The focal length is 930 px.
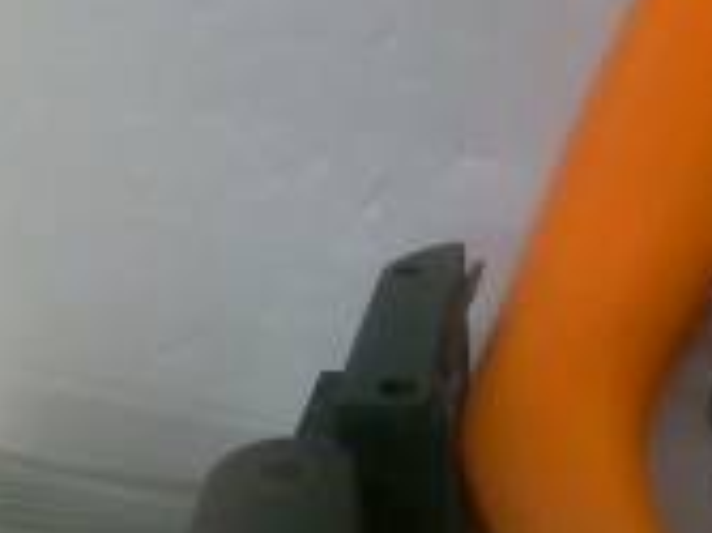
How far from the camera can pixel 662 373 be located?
0.289 ft

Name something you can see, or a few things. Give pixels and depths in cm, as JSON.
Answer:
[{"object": "orange handle", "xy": [637, 270], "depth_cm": 8.7}]

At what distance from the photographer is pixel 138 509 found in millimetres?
113

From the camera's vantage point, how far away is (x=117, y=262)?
12.6 centimetres

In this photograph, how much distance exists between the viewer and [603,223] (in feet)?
0.29

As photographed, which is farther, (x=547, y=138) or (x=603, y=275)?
(x=547, y=138)

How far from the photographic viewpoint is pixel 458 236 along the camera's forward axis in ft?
0.39

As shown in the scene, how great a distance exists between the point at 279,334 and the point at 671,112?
0.06 metres

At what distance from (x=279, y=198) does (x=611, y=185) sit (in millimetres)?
50

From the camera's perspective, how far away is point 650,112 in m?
0.09

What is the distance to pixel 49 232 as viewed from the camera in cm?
13.0

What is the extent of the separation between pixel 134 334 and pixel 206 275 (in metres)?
0.01

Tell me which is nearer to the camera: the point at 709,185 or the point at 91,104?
the point at 709,185

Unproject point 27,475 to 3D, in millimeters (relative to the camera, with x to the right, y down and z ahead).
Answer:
(-38, 25, 118)

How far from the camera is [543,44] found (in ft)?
0.41

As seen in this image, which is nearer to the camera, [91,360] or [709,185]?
[709,185]

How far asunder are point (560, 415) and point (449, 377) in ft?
0.04

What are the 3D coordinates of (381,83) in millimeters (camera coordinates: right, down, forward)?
(4, -25, 128)
